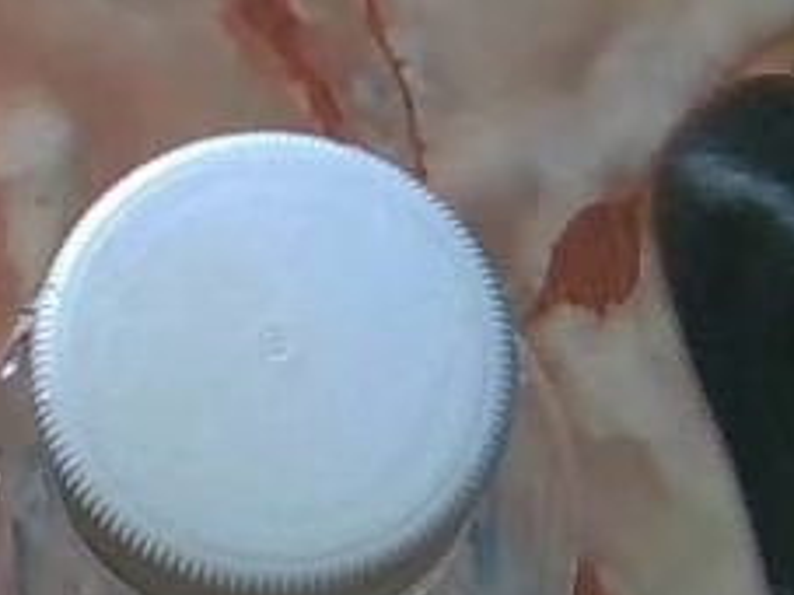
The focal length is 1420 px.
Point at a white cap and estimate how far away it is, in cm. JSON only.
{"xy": [267, 320], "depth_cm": 8.1}
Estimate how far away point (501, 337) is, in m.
0.081
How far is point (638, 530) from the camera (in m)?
0.203
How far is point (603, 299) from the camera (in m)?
0.220
